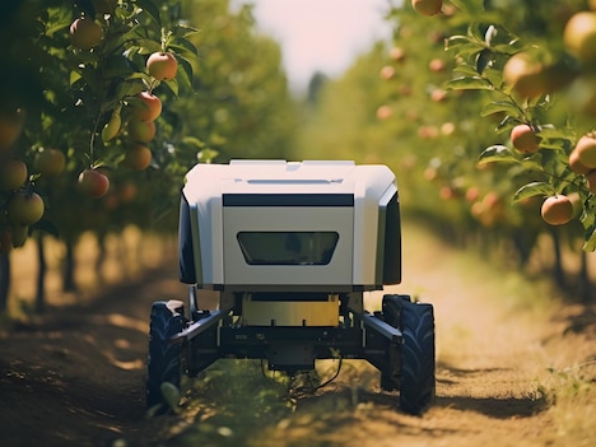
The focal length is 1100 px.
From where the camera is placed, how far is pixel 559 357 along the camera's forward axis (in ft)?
33.1

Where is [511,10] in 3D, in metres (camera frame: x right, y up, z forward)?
(1.09, 1.08, 5.61)

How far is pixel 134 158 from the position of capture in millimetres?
7863

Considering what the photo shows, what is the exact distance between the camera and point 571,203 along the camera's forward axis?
707 cm

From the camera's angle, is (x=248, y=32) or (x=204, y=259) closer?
(x=204, y=259)

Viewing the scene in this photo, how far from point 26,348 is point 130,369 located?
964 mm

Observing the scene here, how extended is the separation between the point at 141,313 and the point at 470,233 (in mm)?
10083

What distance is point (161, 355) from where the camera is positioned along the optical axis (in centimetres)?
661

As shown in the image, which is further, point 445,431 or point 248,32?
point 248,32

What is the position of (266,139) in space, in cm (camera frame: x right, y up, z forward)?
(-65, 175, 2287)

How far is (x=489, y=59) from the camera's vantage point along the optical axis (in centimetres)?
705

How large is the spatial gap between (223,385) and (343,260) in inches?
64.0

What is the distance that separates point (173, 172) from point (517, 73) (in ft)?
13.7

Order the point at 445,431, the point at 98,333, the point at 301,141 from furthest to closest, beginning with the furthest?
the point at 301,141
the point at 98,333
the point at 445,431

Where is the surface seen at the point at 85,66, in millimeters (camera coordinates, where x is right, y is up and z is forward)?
(-1374, 1015, 7112)

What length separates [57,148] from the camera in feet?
26.8

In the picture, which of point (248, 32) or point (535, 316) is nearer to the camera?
point (535, 316)

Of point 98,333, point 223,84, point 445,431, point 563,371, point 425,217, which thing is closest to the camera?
point 445,431

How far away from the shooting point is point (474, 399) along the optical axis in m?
7.50

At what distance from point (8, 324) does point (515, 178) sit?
592cm

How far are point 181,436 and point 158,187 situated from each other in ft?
10.8

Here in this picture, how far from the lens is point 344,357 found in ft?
23.0

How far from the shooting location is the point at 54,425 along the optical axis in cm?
645
